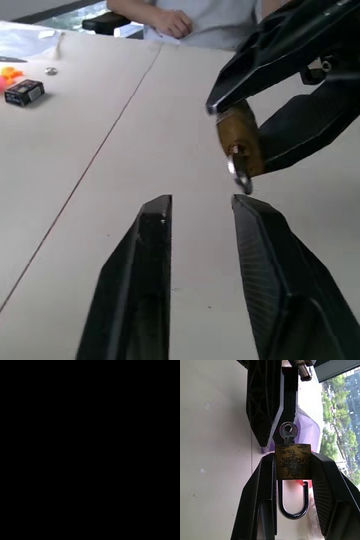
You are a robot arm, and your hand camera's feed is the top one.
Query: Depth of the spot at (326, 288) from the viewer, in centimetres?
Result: About 6.2 cm.
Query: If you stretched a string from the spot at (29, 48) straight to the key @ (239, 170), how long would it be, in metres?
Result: About 0.531 m.
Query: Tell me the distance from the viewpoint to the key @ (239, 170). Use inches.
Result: About 4.4 in.
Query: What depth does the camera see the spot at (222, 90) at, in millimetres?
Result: About 106 mm.
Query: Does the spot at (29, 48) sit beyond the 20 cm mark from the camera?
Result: Yes.
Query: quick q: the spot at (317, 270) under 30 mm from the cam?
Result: No.
